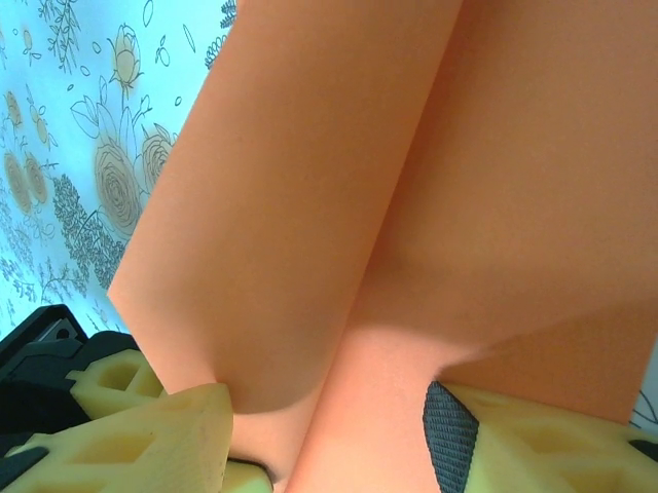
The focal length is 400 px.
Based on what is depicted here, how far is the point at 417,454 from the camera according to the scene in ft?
0.314

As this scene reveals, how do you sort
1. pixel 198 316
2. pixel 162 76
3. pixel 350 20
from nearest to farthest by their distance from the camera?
pixel 350 20
pixel 198 316
pixel 162 76

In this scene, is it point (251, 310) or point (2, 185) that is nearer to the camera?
point (251, 310)

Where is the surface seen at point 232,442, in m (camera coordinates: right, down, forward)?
(-0.025, 0.050, 0.102)

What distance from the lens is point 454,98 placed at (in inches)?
2.75

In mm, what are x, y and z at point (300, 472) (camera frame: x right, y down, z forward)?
(-9, 66, 116)

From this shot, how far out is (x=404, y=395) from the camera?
9.2cm

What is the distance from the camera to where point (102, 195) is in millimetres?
179

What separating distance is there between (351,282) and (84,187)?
165mm

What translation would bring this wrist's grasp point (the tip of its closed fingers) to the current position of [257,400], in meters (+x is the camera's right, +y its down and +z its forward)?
(-0.018, 0.000, -0.001)

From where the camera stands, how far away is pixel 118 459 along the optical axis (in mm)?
69

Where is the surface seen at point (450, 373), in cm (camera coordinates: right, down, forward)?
(2.5, 2.7, 8.5)

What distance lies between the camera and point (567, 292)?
6.9cm

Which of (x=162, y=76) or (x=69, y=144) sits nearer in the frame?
(x=162, y=76)

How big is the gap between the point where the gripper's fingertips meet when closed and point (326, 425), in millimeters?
17

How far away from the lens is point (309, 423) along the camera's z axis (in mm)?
104

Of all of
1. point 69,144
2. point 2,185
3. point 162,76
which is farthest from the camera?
point 2,185

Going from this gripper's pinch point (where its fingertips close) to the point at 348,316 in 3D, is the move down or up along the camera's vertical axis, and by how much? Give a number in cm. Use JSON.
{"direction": "up", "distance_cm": 1.9}

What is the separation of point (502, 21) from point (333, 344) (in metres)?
0.071

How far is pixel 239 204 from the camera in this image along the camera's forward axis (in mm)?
74

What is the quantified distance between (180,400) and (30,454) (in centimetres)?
2.5

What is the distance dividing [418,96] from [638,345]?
0.055 meters

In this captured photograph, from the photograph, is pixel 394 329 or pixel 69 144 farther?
pixel 69 144

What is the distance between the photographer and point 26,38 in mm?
184

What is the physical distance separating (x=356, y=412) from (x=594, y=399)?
0.052 meters

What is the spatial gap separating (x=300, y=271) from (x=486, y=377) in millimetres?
43

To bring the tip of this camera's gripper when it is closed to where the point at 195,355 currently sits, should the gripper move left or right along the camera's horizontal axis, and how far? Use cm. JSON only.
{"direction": "left", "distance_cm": 3.1}
